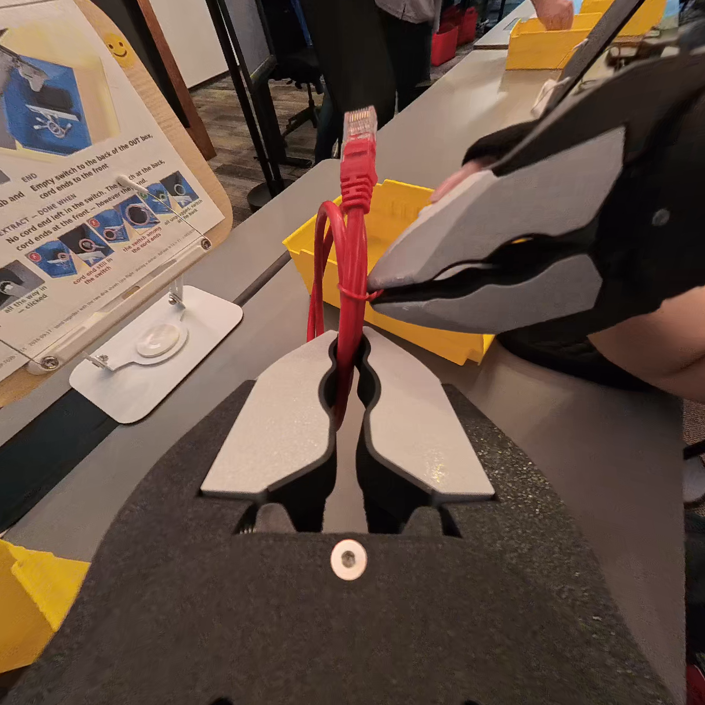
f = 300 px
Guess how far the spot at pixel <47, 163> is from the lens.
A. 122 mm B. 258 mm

B. 258 mm

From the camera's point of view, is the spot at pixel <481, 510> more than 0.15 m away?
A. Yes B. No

B. No

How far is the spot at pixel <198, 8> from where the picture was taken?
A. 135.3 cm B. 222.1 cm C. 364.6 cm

C. 364.6 cm

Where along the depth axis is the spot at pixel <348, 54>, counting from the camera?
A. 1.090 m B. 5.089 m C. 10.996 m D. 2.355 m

A. 1.090 m

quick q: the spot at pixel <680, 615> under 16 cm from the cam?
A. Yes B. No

B. No

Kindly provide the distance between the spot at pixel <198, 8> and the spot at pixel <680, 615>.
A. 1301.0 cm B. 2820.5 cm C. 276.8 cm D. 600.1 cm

D. 600.1 cm

